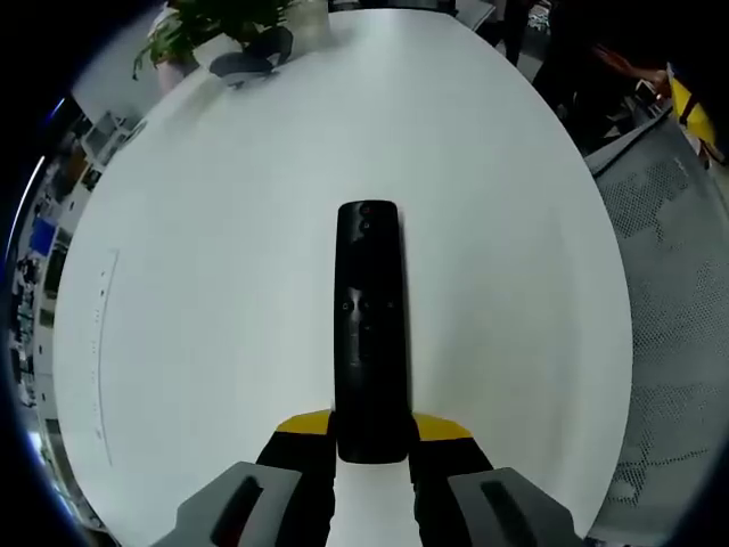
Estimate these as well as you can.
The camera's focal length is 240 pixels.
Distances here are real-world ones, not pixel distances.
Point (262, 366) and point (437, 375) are 4.3 inches apart.
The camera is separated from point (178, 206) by 7.1 inches.
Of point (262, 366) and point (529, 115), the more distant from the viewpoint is point (529, 115).
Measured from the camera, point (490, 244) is 6.0 inches away.
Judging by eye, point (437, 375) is 5.2 inches from the camera.
